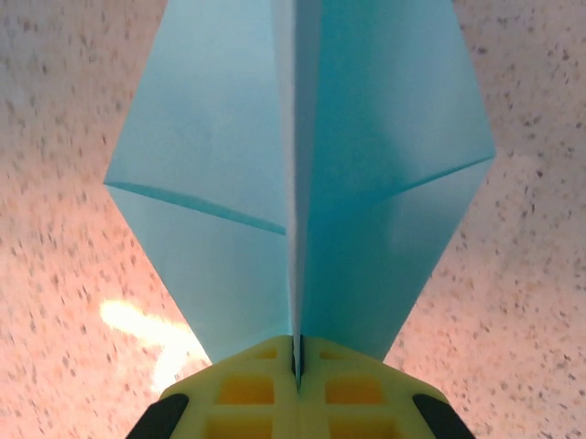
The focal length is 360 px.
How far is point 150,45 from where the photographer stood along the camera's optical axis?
0.147m

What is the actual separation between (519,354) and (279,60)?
0.146 m

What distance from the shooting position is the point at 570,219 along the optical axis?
139 millimetres

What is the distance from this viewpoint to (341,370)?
71 millimetres

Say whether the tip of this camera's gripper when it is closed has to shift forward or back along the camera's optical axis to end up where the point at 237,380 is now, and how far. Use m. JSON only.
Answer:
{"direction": "back", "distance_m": 0.023}

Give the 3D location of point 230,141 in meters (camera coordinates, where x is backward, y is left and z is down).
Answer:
(-0.088, 0.016, -0.020)

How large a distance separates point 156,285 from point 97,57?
0.100 metres

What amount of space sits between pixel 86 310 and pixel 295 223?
0.123 meters

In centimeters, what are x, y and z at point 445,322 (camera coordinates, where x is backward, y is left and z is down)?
(-14.7, -6.2, 4.1)

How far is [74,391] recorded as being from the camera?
0.162m

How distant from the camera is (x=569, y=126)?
13.7cm

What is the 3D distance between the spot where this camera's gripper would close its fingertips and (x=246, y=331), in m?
0.016

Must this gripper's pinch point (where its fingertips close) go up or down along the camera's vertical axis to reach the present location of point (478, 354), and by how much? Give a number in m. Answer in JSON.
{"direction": "down", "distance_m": 0.020}

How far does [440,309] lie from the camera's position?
146 millimetres

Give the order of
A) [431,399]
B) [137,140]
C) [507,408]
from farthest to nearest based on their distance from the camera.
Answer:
[507,408] > [137,140] > [431,399]

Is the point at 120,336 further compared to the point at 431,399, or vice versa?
the point at 120,336

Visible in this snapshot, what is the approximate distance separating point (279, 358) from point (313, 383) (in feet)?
0.040

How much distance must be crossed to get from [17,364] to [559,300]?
237mm

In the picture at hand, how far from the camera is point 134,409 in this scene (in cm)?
16.1

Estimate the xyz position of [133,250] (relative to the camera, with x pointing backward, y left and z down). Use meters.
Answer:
(-0.155, 0.070, 0.012)

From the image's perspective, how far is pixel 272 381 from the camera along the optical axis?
0.068 m

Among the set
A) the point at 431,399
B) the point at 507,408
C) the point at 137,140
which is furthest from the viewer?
the point at 507,408

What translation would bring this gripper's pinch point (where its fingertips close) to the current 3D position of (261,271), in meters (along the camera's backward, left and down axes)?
(0.000, 0.010, -0.022)

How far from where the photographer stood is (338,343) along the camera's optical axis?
0.306 ft

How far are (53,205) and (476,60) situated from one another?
0.186 m

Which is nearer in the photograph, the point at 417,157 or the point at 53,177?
the point at 417,157

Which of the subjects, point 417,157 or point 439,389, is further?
point 439,389
